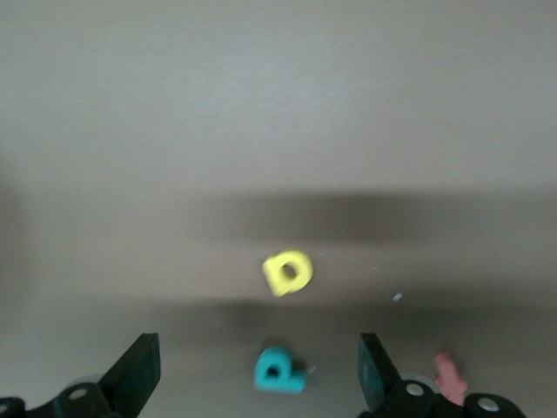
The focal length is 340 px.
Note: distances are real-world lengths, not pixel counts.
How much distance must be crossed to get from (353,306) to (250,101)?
0.14 metres

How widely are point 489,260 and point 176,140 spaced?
0.656 feet

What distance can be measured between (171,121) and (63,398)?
0.15 meters

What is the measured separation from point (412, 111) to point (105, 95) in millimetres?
178

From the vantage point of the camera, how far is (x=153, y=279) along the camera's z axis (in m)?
0.22

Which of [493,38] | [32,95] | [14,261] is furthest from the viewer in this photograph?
[14,261]

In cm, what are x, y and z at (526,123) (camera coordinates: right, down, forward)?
(13.5, -4.9, 18.4)

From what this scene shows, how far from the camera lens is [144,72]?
19.4 centimetres

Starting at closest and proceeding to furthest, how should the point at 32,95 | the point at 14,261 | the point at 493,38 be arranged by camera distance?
1. the point at 493,38
2. the point at 32,95
3. the point at 14,261

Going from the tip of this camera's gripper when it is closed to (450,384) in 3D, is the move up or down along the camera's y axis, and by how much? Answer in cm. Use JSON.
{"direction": "down", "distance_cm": 4.4}

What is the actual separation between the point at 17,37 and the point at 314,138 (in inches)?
7.19

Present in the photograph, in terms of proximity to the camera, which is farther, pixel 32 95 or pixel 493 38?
pixel 32 95

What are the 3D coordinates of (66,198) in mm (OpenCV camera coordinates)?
(-135, -9, 211)

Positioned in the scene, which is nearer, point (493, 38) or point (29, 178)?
point (493, 38)

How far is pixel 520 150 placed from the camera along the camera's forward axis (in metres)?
0.19

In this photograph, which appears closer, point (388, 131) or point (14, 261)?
point (388, 131)

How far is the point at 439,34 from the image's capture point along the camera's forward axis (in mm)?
179

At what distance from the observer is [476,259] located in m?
0.20

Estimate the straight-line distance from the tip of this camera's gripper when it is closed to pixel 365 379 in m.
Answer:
0.05

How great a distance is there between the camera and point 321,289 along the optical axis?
21.0 cm

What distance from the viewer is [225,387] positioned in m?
0.23

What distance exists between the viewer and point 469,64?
0.18 metres

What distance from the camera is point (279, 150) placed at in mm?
197

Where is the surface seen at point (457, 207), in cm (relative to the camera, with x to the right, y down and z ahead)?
(10.3, -0.3, 19.5)

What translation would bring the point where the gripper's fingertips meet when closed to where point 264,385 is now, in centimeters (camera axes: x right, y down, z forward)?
(-0.1, 4.9, 5.2)

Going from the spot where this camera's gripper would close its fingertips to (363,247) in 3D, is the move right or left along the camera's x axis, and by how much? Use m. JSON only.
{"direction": "right", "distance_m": 0.060}

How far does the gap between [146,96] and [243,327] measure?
0.507ft
